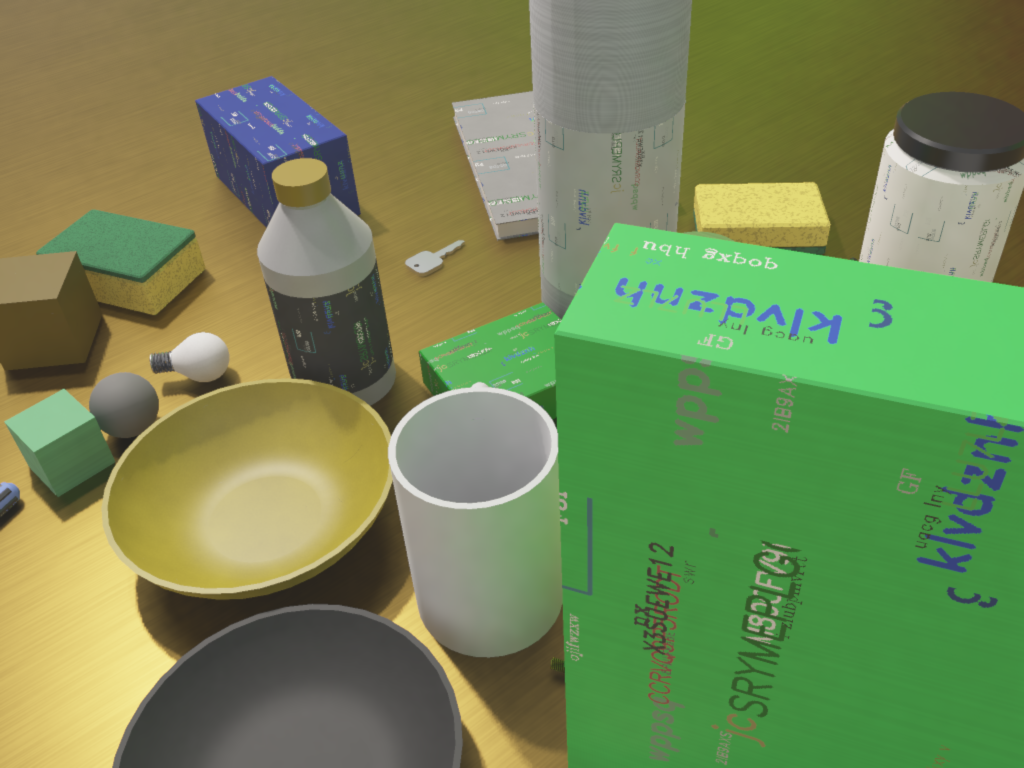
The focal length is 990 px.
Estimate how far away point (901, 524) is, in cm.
25.0
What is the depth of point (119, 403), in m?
0.584
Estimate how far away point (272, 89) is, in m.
0.807
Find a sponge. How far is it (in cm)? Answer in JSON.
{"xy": [764, 215], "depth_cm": 71.0}
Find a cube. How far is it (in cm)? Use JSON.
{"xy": [60, 442], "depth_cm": 56.1}
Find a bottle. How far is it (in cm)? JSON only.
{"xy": [325, 286], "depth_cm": 55.4}
